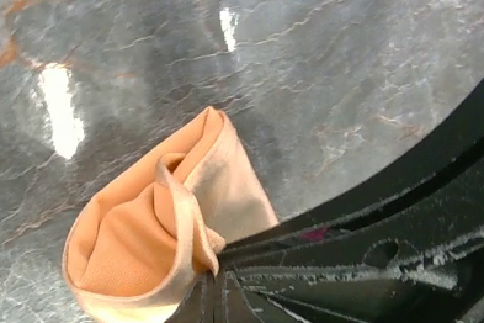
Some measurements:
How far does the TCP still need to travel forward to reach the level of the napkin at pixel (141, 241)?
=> 0.8 centimetres
